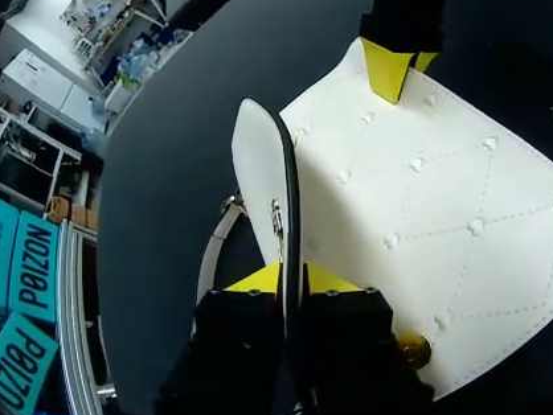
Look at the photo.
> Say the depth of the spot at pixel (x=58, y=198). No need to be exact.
About 79 centimetres.
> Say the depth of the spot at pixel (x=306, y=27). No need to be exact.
About 27 centimetres.
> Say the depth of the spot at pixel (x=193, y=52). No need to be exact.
About 43 centimetres.
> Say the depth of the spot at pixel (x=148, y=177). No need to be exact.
About 36 centimetres.
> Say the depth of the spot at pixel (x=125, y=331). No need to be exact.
About 29 centimetres.
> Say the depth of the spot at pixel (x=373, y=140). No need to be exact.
About 15 centimetres.
